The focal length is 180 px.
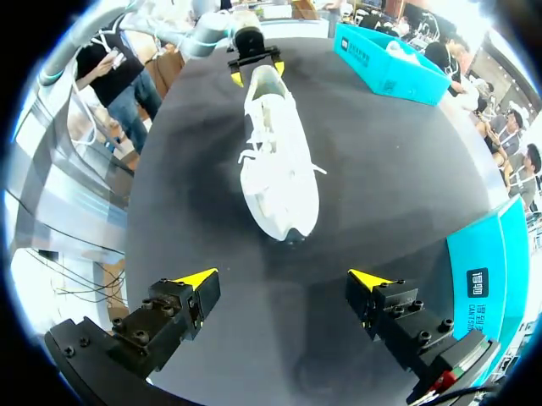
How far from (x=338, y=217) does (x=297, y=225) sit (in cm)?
8.7

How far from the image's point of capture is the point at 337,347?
0.196 m

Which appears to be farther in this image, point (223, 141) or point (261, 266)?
point (223, 141)

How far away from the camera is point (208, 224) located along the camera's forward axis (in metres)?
0.267

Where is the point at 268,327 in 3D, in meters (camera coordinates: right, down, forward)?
(-0.021, 0.171, 0.212)

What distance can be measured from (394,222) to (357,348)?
0.705ft

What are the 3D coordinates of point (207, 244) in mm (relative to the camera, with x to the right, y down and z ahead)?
(-118, 57, 256)

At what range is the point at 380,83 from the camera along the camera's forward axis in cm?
34.0

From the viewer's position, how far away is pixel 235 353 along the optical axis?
0.641 feet

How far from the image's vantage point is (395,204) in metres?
0.268

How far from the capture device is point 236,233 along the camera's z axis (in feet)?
0.854

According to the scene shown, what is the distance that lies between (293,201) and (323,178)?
0.103 meters

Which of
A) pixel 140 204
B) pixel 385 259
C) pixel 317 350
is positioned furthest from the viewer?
pixel 140 204

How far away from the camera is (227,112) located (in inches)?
14.06

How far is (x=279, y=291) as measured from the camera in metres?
0.230

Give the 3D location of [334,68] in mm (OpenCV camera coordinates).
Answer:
(165, -449, 427)

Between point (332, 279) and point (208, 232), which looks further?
point (208, 232)

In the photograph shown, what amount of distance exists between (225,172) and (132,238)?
24.1 centimetres

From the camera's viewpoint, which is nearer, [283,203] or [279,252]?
[283,203]

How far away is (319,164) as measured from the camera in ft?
0.975

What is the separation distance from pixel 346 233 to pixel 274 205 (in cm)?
12.2

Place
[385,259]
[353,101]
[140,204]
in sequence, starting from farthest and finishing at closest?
[353,101], [140,204], [385,259]

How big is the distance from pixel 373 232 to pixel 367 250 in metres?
0.032
